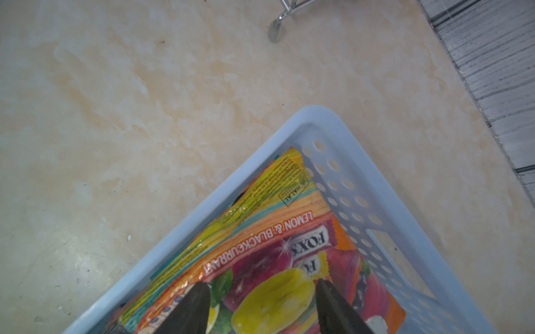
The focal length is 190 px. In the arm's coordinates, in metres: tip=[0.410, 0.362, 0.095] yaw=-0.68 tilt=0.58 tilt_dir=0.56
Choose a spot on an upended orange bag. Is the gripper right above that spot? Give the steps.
Upended orange bag: pixel (277, 242)
Spot straight below the gripper: (262, 280)
Error right in the picture ≈ 0.008 m
Error up in the picture ≈ 0.018 m
Picture right, in the arm's axes = (cos(yaw), sin(yaw)) = (cos(-0.68), sin(-0.68)) = (0.778, -0.629)
Picture up, in the arm's axes = (-sin(yaw), cos(yaw)) = (0.629, 0.778)
Move = error right × picture right + error up × picture up = 0.008 × (0.778, -0.629) + 0.018 × (0.629, 0.778) = (0.018, 0.009) m
New position = tip + move = (0.410, 0.362) + (0.018, 0.009) = (0.428, 0.371) m
Length of the move = √(0.018² + 0.009²) = 0.02012 m
Lined up (within 0.02 m)? 0.02012 ≥ 0.02, so no
